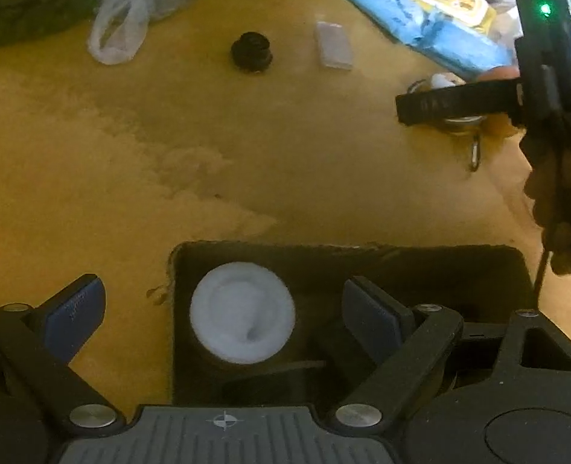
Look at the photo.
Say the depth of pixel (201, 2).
Somewhere near 430 millimeters.
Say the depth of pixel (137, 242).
Somewhere near 291 millimeters.
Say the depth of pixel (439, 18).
Somewhere near 480 millimeters.
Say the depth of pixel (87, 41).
Somewhere near 361 millimeters.
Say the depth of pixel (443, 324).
Somewhere near 99 millimeters.
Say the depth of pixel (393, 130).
Somewhere near 411 millimeters.
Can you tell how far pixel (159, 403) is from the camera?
Somewhere near 249 millimeters.
